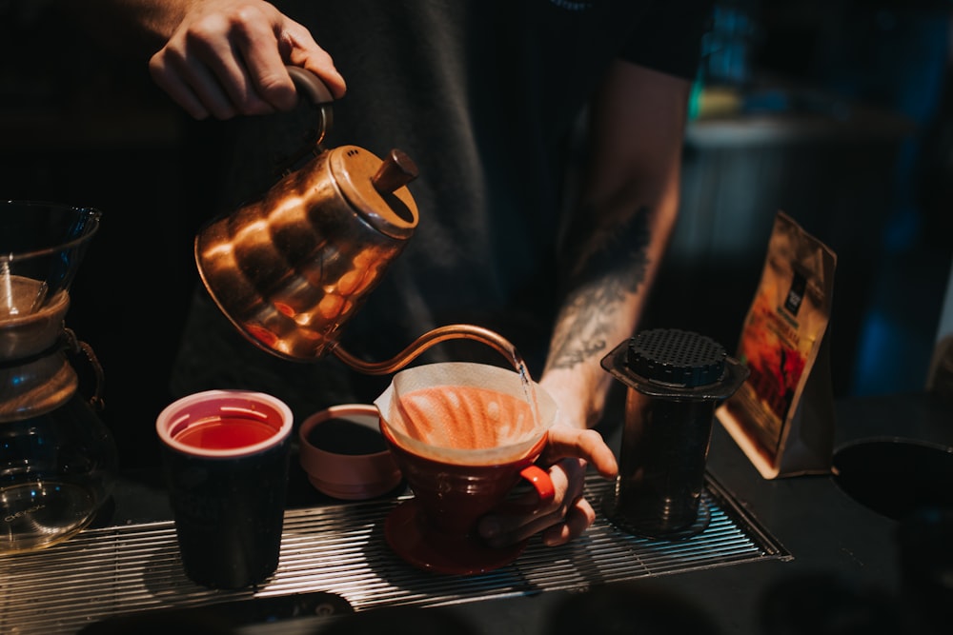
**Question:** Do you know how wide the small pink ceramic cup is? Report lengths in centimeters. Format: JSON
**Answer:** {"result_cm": 7.5}

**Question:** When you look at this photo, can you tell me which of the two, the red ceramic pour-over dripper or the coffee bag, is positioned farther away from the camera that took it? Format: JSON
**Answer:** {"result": "coffee bag"}

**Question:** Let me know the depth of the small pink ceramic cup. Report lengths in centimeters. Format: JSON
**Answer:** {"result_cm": 99.1}

